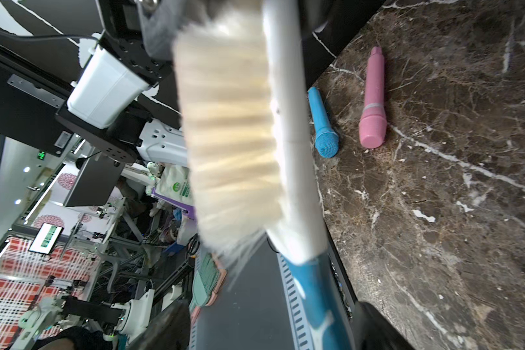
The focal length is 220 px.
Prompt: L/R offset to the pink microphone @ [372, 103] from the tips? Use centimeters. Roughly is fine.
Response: Right: 19 centimeters.

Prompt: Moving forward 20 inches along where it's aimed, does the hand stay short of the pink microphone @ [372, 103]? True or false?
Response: False.

